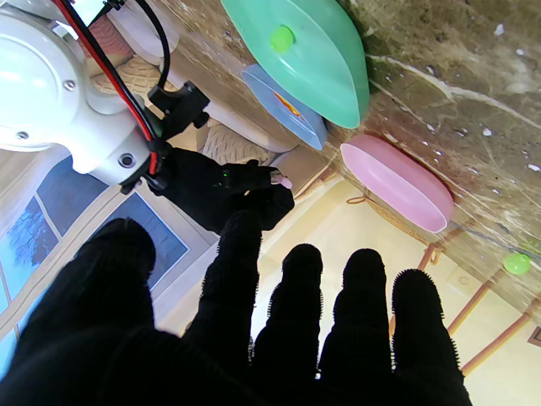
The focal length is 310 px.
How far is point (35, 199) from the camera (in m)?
0.817
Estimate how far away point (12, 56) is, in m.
0.176
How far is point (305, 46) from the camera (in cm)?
24.4
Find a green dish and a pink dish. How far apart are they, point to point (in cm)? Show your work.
Green dish: at (301, 37), depth ≈ 23.8 cm
Pink dish: at (401, 173), depth ≈ 26.5 cm
Difference across the image ≈ 13.6 cm
Depth difference = 26.5 - 23.8 = 2.7 cm
Straight-line distance = √(difference across the image² + depth difference²) = √(13.6² + 2.7²) = 13.9 cm
